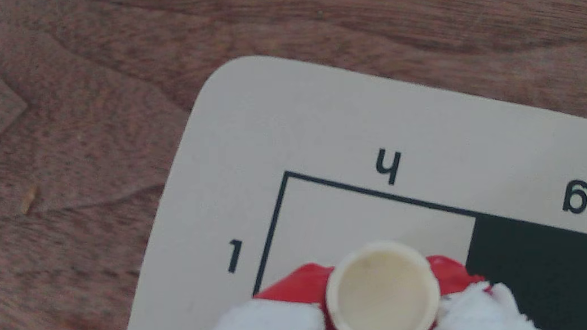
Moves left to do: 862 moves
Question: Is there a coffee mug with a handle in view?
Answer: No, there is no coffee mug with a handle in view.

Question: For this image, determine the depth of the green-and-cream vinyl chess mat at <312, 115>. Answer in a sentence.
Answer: The distance between the lens and the green-and-cream vinyl chess mat at <312, 115> is 13.9 centimeters.

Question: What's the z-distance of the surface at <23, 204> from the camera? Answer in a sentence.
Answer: The camera sees the surface at <23, 204> at a depth of 14.6 centimeters.

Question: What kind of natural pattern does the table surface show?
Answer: The table surface shows a wood grain pattern.

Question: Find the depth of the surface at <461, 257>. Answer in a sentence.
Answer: Measured from the camera, the surface at <461, 257> is 12.8 centimeters away.

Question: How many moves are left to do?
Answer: There are 862 moves left to do.

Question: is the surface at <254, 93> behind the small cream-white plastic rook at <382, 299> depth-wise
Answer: Yes

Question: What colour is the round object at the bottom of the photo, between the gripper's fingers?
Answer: The round object is cream.

